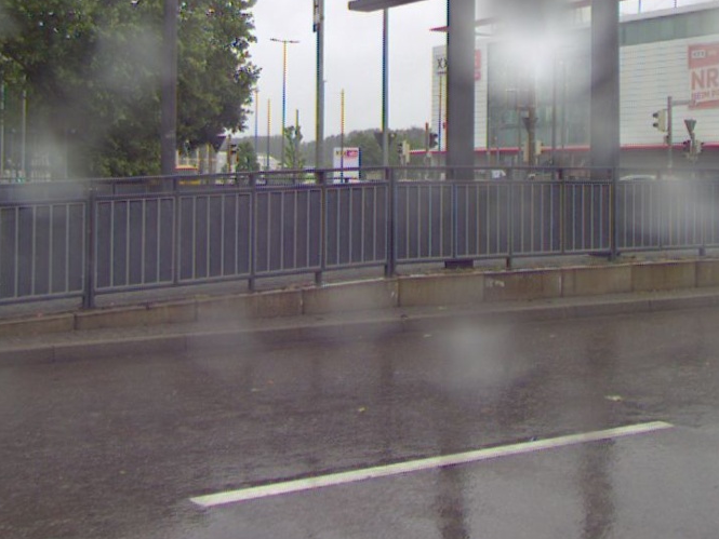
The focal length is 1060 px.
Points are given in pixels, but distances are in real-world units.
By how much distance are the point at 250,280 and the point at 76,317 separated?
151 centimetres

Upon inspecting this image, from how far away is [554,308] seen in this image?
1007cm

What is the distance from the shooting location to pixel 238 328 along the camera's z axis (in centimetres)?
826

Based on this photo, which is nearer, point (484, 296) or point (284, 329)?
point (284, 329)

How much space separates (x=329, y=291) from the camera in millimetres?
9182

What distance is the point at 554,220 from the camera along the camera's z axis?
35.7ft

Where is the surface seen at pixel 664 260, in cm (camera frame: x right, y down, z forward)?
(325, -11, 1165)

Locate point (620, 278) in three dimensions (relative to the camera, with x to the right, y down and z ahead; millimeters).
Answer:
(2701, 63, 11317)

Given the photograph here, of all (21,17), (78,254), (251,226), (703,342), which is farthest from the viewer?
(21,17)

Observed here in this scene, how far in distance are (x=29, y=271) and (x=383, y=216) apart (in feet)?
10.6

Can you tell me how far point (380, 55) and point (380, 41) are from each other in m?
0.49

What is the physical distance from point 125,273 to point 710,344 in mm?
7033

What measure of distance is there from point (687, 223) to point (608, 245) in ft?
3.49

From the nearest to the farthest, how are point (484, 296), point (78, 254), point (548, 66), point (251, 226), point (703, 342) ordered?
point (78, 254) → point (251, 226) → point (484, 296) → point (703, 342) → point (548, 66)

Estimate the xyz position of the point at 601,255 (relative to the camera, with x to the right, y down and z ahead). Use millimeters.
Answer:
(2472, -158, 11147)

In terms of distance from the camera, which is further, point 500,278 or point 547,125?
point 547,125

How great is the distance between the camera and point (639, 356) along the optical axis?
1160 cm

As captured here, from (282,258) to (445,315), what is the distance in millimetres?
1483

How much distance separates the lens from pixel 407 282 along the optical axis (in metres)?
9.74

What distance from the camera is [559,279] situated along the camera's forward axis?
10822mm

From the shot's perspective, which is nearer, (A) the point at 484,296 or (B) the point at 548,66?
(A) the point at 484,296

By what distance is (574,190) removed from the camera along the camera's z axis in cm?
1102

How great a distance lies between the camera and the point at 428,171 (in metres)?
9.93
